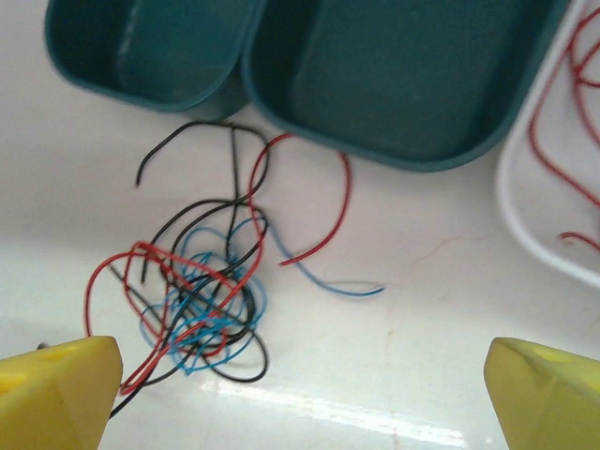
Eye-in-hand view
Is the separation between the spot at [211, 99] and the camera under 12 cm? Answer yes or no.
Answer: no
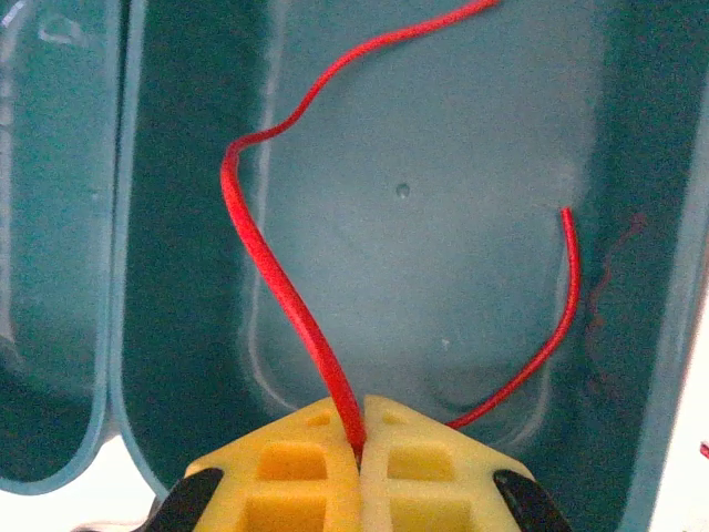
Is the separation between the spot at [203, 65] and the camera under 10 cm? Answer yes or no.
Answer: no
